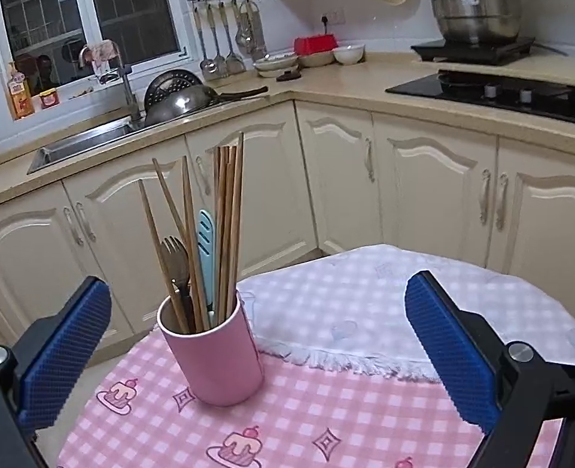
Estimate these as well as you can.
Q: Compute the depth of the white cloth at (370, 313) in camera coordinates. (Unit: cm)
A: I'd estimate 42.9 cm.
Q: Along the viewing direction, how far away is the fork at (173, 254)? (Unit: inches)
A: The camera is 13.9 in from the fork at (173, 254).
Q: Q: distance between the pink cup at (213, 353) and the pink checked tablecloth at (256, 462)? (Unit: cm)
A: I'd say 11.3 cm.
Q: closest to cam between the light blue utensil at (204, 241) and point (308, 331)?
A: The light blue utensil at (204, 241), by the look of it.
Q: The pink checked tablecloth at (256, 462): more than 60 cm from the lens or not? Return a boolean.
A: false
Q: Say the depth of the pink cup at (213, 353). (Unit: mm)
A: I'd say 310 mm.
